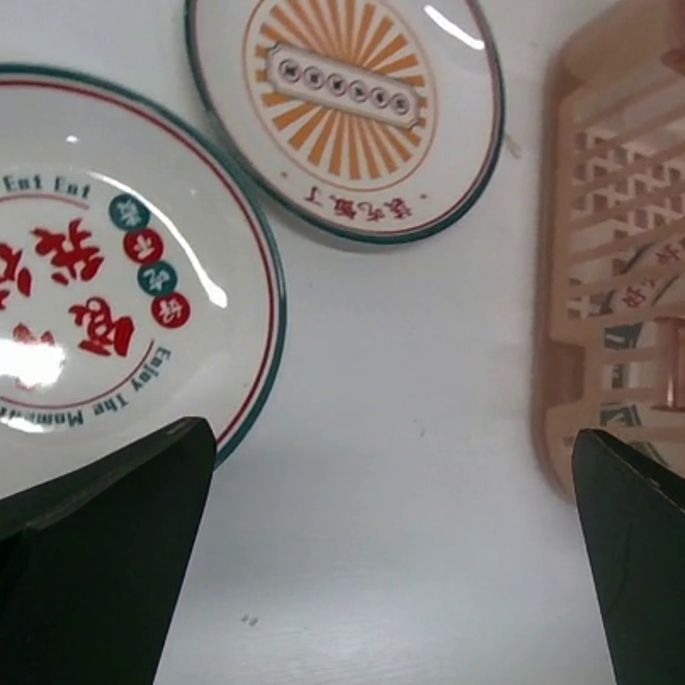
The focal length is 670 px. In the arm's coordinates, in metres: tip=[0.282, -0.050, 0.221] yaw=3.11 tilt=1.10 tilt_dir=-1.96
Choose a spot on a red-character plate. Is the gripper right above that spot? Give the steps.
Red-character plate: at (79, 286)
Spot straight below the gripper: (166, 432)
Gap right in the image ≈ -0.042 m
Gap up in the image ≈ 0.065 m
Image right, in the arm's axes = (cos(yaw), sin(yaw)) = (cos(3.11), sin(3.11)) = (-1.000, 0.032)
Image up, in the arm's axes = (-sin(yaw), cos(yaw)) = (-0.032, -1.000)
Move = gap right × image right + gap up × image up = -0.042 × (-1.000, 0.032) + 0.065 × (-0.032, -1.000) = (0.040, -0.066) m
Target = tip + move = (0.282, -0.050) + (0.040, -0.066) = (0.322, -0.116) m
Distance to move = √(0.040² + (-0.066)²) = 0.077 m
Lined up (within 0.02 m)? 0.077 ≥ 0.02, so no
